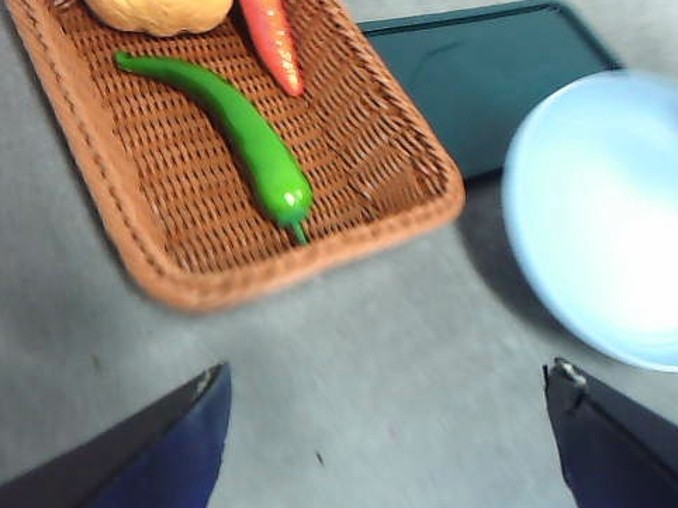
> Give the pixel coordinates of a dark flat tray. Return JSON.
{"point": [495, 68]}
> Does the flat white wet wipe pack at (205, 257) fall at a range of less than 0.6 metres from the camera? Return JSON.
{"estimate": null}
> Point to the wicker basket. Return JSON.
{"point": [142, 238]}
